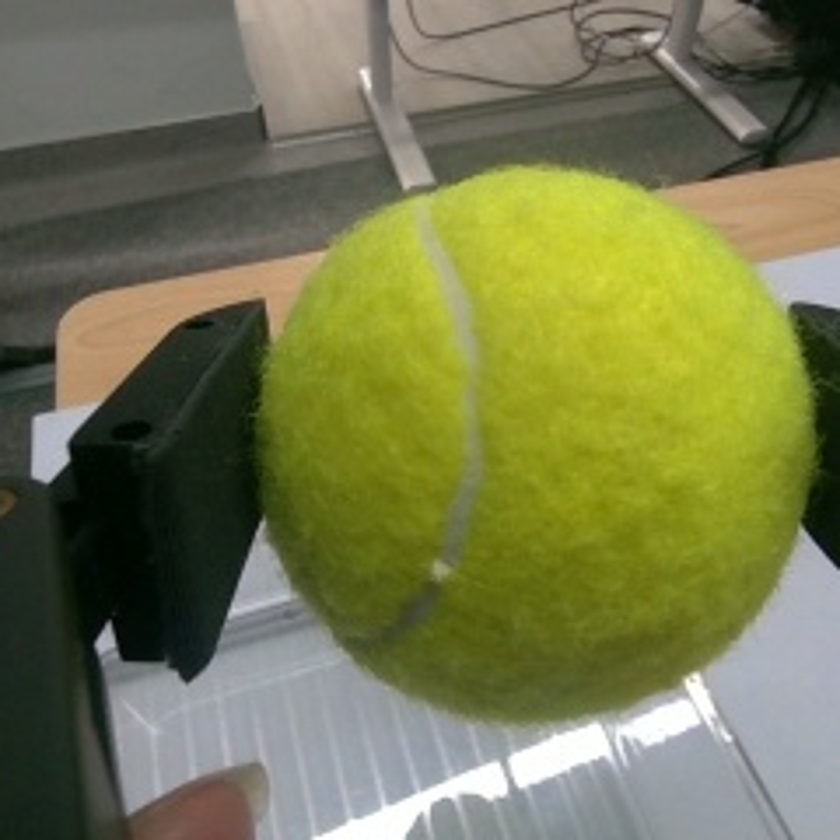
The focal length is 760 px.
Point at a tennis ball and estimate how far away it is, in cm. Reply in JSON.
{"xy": [533, 432], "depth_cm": 7.7}
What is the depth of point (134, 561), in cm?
7.8
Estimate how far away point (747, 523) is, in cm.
8.4
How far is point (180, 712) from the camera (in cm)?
23.5
